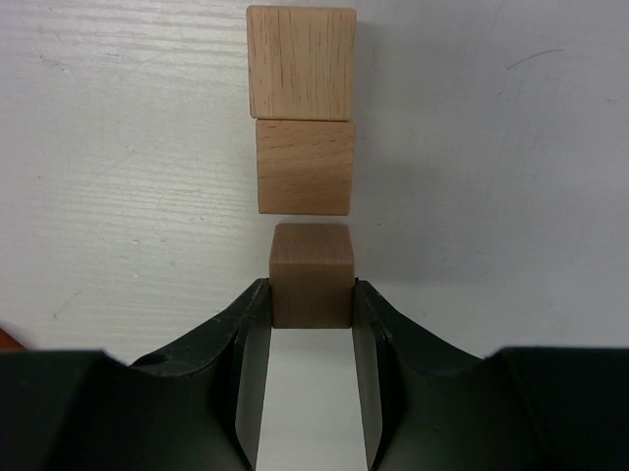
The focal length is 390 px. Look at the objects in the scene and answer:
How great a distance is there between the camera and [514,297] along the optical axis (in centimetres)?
17.5

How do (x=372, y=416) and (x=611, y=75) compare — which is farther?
(x=611, y=75)

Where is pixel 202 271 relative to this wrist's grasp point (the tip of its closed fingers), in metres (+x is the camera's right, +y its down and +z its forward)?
(-0.047, -0.005, 0.018)

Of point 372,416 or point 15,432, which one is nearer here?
point 15,432

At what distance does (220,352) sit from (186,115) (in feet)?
0.32

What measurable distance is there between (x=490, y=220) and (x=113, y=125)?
5.98 inches

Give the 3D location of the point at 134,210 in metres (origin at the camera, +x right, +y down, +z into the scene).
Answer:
(-0.071, -0.009, 0.155)

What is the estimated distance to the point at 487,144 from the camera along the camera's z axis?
0.479 feet

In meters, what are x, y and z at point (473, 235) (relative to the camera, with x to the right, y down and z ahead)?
(0.068, 0.000, 0.162)

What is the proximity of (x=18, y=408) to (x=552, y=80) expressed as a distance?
16.8cm

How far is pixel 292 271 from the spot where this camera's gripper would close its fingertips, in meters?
0.02

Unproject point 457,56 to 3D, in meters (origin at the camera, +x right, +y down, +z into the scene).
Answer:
(0.051, -0.062, 0.133)

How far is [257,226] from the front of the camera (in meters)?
0.16

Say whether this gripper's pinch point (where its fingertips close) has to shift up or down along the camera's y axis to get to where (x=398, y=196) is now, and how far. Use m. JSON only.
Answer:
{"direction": "up", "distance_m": 0.036}

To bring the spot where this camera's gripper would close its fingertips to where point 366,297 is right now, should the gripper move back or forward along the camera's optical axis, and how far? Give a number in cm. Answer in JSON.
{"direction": "back", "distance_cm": 3.1}

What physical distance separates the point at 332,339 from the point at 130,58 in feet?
0.46

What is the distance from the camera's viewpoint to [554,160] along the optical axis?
0.489 ft

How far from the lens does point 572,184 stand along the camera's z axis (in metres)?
0.15

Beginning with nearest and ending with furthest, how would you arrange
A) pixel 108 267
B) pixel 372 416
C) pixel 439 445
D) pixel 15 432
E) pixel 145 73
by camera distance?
pixel 15 432
pixel 439 445
pixel 372 416
pixel 145 73
pixel 108 267

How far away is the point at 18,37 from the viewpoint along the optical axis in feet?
0.42

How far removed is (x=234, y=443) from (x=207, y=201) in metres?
0.10

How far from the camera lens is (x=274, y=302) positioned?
0.14 meters

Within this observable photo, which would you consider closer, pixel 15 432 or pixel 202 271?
pixel 15 432

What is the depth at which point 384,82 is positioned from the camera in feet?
0.45

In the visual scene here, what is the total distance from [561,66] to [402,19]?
0.06 metres

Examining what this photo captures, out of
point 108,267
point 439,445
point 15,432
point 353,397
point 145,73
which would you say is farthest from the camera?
point 353,397

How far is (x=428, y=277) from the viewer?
17.0cm
